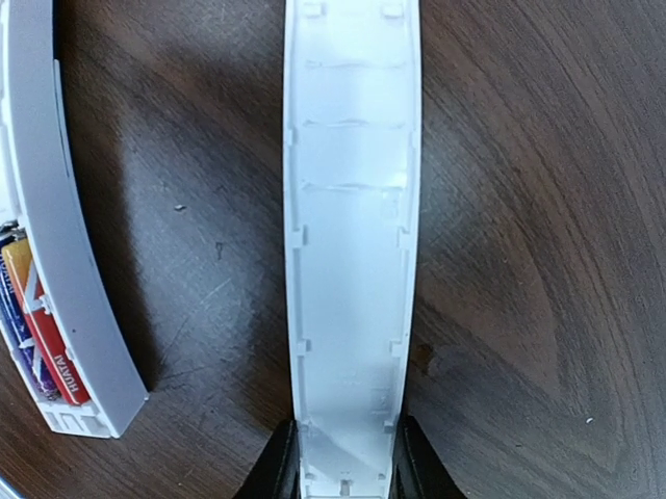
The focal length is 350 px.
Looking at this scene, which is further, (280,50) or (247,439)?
(247,439)

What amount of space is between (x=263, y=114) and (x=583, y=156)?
8.2 cm

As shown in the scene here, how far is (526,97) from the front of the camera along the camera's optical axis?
0.238 ft

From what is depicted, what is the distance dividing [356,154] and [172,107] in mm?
45

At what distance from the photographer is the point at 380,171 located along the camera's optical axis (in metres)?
0.075

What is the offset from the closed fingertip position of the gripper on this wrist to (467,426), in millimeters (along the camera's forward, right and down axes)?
(3, 39, 1)

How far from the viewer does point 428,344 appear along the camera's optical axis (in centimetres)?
8.7

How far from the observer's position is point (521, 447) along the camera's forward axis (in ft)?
0.325

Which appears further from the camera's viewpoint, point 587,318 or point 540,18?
point 587,318

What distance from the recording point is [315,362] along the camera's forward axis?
8.5cm

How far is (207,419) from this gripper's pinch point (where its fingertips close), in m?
0.041

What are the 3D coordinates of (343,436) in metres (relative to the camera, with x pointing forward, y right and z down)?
(0.090, 0.002, 0.054)

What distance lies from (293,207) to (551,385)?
9.5 cm

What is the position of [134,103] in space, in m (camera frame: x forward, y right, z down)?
(0.071, -0.050, -0.035)

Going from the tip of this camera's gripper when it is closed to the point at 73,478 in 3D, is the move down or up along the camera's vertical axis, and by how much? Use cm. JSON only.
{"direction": "down", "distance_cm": 5.1}

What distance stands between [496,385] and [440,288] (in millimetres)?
38

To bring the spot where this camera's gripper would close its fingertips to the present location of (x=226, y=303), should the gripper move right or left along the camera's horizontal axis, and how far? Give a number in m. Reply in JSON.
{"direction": "left", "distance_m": 0.029}

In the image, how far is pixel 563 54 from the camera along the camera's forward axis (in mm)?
69

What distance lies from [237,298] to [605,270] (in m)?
0.104

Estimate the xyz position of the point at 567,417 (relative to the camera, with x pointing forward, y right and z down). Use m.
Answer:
(0.097, 0.081, 0.060)

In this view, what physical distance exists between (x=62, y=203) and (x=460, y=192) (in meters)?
0.095

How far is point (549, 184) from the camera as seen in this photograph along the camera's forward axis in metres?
0.078

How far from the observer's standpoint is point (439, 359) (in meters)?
0.088

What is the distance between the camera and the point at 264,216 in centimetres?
7.9

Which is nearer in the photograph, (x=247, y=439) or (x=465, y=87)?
(x=465, y=87)
